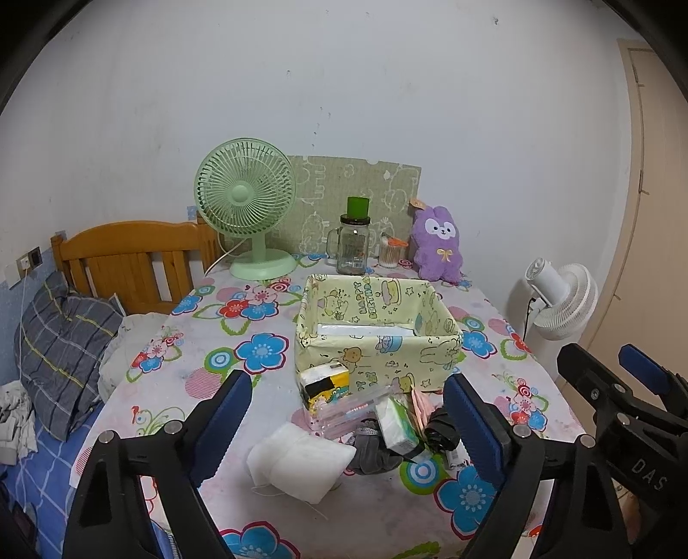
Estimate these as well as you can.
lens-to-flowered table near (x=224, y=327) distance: 42.8 cm.
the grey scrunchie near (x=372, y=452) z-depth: 22.9 cm.
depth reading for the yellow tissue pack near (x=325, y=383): 26.0 cm.
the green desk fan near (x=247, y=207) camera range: 47.3 cm.
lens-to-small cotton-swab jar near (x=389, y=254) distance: 69.6 cm.
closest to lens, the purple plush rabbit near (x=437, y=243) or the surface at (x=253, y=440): The surface at (x=253, y=440).
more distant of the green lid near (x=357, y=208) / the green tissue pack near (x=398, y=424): The green lid.
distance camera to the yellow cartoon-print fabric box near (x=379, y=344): 27.8 cm.
